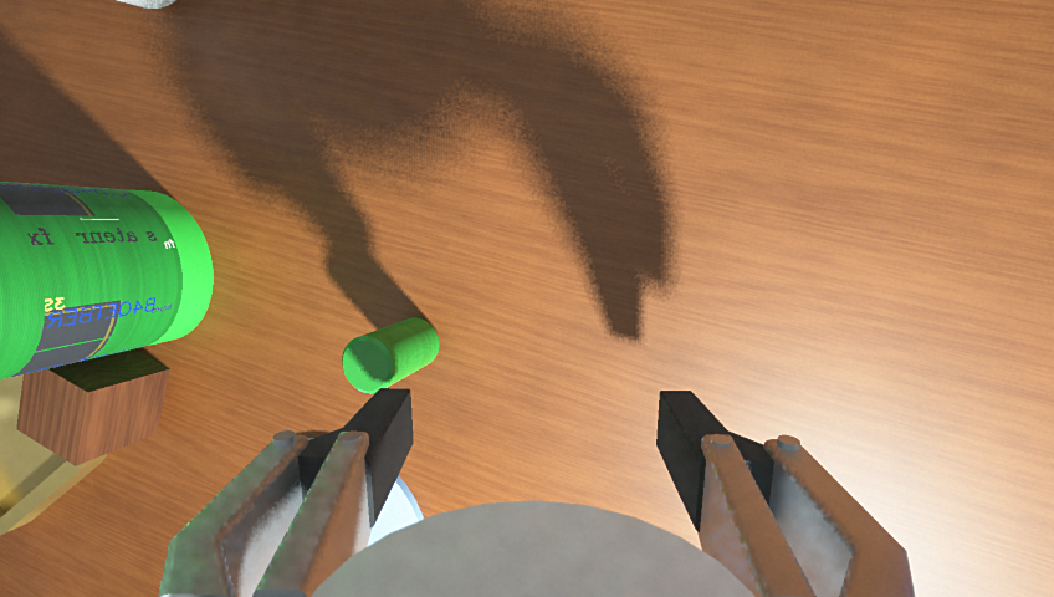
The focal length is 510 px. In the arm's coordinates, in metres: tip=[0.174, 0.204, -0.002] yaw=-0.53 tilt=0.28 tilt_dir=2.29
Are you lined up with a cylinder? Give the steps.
Cylinder: pixel (389, 355)
Going straight down, the gripper lands at: (564, 376)
Error right in the image ≈ -0.052 m
Error up in the image ≈ 0.014 m
Image right, in the arm's axes = (cos(yaw), sin(yaw)) = (cos(-0.53), sin(-0.53)) = (0.863, -0.506)
Image up, in the arm's axes = (-sin(yaw), cos(yaw)) = (0.506, 0.863)
Move = error right · image right + error up · image up = -0.052 · (0.863, -0.506) + 0.014 · (0.506, 0.863) = (-0.038, 0.038) m
Goal = tip + move = (0.174, 0.204) + (-0.038, 0.038) = (0.136, 0.242) m
Distance to move = √((-0.038)² + 0.038²) = 0.054 m
Lined up (within 0.02 m)? 0.054 ≥ 0.02, so no
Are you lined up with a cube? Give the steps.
Cube: pixel (93, 404)
Going straight down, the gripper lands at: (564, 376)
Error right in the image ≈ -0.194 m
Error up in the image ≈ -0.019 m
Image right, in the arm's axes = (cos(yaw), sin(yaw)) = (cos(-0.53), sin(-0.53)) = (0.863, -0.506)
Image up, in the arm's axes = (-sin(yaw), cos(yaw)) = (0.506, 0.863)
Move = error right · image right + error up · image up = -0.194 · (0.863, -0.506) + (-0.019) · (0.506, 0.863) = (-0.177, 0.082) m
Goal = tip + move = (0.174, 0.204) + (-0.177, 0.082) = (-0.003, 0.286) m
Distance to move = √((-0.177)² + 0.082²) = 0.195 m
Lined up (within 0.02 m)? 0.195 ≥ 0.02, so no
